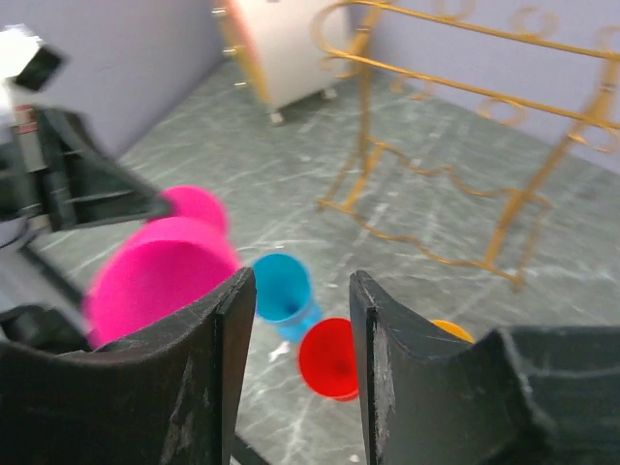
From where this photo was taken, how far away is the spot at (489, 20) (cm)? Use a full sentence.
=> The distance between the lens and the spot at (489, 20) is 59.7 centimeters.
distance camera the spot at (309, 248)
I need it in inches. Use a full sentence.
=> From the viewpoint of this photo, the spot at (309, 248) is 25.6 inches away.
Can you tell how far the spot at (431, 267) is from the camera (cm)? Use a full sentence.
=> The spot at (431, 267) lies at roughly 61.5 centimeters from the camera.
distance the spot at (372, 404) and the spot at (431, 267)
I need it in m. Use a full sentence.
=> The estimated distance from the spot at (431, 267) to the spot at (372, 404) is 0.534 meters.
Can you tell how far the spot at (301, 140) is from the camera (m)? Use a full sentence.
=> The depth of the spot at (301, 140) is 0.755 meters.
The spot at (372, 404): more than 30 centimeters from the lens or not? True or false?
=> false
